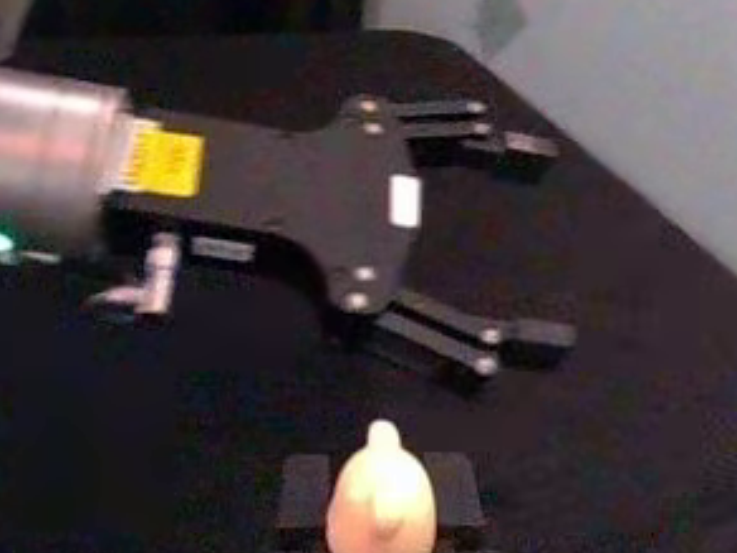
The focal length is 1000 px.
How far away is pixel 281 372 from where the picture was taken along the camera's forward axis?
1.453 ft

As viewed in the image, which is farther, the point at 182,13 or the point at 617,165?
the point at 182,13

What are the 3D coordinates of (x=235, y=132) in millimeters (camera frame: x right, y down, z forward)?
(-43, -46, 316)

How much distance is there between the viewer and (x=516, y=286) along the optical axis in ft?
1.729

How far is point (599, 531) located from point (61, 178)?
9.52 inches

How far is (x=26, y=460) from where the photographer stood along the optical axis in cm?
38.0

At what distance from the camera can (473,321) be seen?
0.300 meters

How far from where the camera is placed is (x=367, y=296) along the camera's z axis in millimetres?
293

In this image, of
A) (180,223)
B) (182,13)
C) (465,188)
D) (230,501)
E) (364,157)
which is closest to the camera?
(180,223)

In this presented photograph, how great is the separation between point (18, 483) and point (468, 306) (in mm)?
233

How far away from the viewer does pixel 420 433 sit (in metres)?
0.425

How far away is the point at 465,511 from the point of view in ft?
0.492

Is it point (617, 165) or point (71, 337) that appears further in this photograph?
point (617, 165)

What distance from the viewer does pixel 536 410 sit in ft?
1.465

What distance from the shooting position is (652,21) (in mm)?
600

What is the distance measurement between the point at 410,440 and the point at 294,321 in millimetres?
89

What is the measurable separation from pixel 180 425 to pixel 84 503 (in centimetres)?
5.3

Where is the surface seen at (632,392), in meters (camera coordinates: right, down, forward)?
(0.120, 0.052, 0.465)

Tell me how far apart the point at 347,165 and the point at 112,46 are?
0.460 m

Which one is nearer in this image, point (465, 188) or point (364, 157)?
point (364, 157)

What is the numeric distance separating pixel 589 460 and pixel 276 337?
0.147 meters

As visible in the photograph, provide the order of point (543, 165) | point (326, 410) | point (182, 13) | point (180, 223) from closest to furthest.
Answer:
point (180, 223) → point (543, 165) → point (326, 410) → point (182, 13)

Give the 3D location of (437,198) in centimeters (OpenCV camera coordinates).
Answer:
(4.1, -4.7, 59.4)
